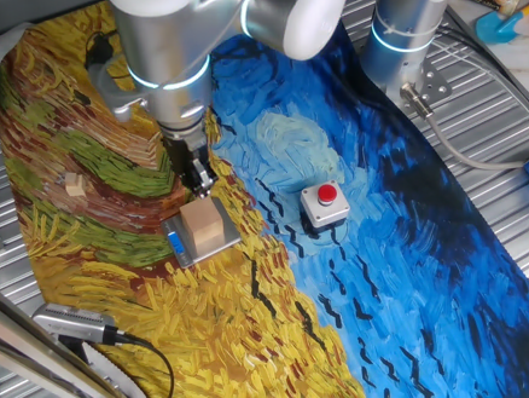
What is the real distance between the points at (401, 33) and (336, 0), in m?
0.466
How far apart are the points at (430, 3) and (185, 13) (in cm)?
55.5
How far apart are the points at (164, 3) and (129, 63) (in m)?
0.122
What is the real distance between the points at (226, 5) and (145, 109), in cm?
18.6
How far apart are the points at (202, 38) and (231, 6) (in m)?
0.048
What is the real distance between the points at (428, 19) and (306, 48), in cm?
47.9
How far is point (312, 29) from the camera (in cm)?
61.2
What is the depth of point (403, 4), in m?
0.989
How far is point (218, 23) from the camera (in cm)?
63.1
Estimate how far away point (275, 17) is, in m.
0.615
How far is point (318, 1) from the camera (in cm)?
60.0
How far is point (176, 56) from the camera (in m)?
0.623
